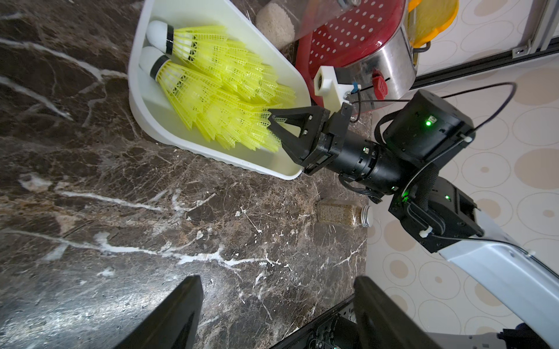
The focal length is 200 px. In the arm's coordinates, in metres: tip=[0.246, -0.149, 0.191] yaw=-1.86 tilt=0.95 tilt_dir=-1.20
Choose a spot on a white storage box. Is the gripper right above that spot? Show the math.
White storage box: at (196, 15)
Going straight down, the gripper lands at: (154, 229)
Error right in the image ≈ 0.023 m
Error up in the image ≈ 0.223 m
Image right, in the arm's axes = (cos(yaw), sin(yaw)) = (cos(-1.86), sin(-1.86)) = (-0.285, -0.958)
Image up, in the arm's axes = (-sin(yaw), cos(yaw)) = (0.958, -0.285)
Move = error right × image right + error up × image up = 0.023 × (-0.285, -0.958) + 0.223 × (0.958, -0.285) = (0.207, -0.086) m
New position = tip + move = (0.246, -0.149) + (0.207, -0.086) = (0.453, -0.235) m
Distance to move = √(0.207² + (-0.086)²) = 0.224 m
Lined up (within 0.02 m)? 0.224 ≥ 0.02, so no
